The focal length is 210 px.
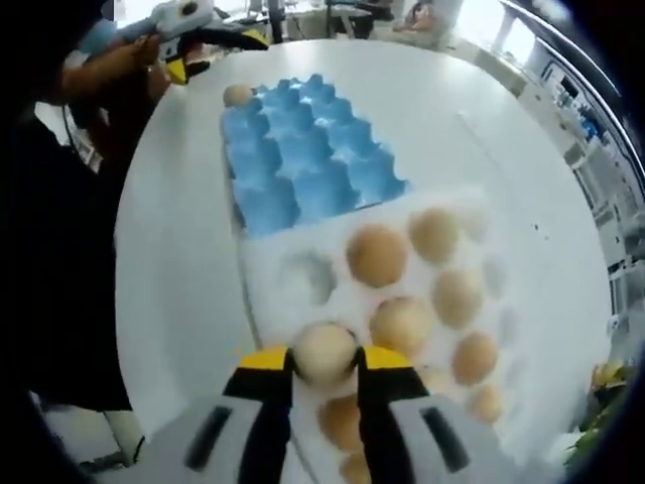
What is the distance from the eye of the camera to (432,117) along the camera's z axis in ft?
0.820

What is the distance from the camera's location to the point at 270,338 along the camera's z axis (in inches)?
4.90

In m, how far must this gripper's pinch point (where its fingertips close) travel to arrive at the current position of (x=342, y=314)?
0.014

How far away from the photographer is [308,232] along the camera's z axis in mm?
147

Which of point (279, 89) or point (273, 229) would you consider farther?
point (279, 89)

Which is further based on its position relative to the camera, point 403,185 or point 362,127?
point 362,127

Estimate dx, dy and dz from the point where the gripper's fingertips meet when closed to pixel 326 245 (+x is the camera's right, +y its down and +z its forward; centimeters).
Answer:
(-1.1, -5.7, 1.7)

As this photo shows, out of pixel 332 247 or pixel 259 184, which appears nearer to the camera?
pixel 332 247

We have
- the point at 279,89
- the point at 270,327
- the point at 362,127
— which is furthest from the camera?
the point at 279,89

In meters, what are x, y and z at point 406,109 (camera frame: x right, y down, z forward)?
(0.122, -0.209, 0.252)

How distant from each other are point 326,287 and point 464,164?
0.239 m

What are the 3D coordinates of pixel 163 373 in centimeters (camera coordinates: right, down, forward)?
(-15.5, 12.0, 13.1)

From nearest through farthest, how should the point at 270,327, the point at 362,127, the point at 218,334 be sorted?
the point at 270,327
the point at 218,334
the point at 362,127

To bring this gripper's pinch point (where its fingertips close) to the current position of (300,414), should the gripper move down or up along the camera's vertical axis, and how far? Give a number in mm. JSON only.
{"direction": "down", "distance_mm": 54}

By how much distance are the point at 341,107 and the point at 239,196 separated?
156 mm

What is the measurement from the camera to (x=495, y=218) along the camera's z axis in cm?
16.2

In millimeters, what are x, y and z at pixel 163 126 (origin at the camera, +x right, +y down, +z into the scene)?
(-289, -218, 247)

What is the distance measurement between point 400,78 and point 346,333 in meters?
0.446

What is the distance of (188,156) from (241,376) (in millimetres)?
265

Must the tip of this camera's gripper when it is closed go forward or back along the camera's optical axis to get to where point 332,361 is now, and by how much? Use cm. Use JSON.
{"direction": "back", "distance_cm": 2.8}

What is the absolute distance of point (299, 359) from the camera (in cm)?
10.4

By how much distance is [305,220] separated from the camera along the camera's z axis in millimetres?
149

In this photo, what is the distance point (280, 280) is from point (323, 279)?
0.028 m

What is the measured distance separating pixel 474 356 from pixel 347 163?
0.597 ft

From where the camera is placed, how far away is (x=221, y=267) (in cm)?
16.8

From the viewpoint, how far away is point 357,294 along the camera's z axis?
0.134m

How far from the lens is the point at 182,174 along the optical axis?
7.99 inches
